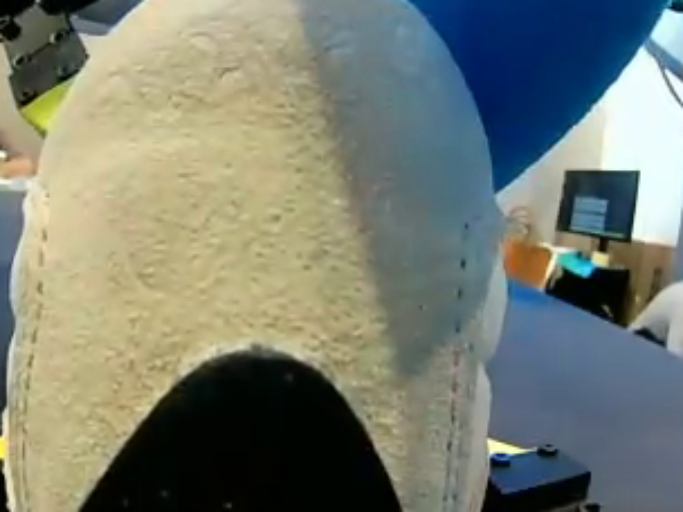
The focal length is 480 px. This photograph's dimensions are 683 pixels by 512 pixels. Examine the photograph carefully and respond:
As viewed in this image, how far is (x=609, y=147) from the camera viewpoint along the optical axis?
107.28 inches

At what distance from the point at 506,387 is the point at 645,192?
10.081ft

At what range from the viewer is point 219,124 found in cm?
5.4

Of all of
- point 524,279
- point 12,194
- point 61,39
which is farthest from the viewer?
point 524,279

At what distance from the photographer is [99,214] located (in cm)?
5.3

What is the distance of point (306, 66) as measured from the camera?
5.6 centimetres

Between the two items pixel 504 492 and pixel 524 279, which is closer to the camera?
pixel 504 492

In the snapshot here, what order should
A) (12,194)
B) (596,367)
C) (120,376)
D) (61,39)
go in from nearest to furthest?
1. (120,376)
2. (61,39)
3. (596,367)
4. (12,194)

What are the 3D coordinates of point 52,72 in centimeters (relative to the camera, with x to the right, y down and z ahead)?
(-9.3, -6.2, 12.8)

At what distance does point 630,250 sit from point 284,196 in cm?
277.7

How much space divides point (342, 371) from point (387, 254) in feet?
0.05

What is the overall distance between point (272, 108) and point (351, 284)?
23 millimetres

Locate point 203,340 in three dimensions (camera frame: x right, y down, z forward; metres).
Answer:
(-0.015, 0.010, 0.052)

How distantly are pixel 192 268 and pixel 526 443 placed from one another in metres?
0.18

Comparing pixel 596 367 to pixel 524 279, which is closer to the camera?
pixel 596 367

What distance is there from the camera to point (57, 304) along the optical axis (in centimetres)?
5.2

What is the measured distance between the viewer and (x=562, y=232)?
255.4cm

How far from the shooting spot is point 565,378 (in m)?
0.25

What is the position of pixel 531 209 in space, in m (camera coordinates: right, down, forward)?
(1.085, -0.248, 2.538)

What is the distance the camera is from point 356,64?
0.188 ft

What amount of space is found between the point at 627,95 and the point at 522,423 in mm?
3272

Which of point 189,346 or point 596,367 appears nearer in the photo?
point 189,346

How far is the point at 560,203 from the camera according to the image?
2618 mm
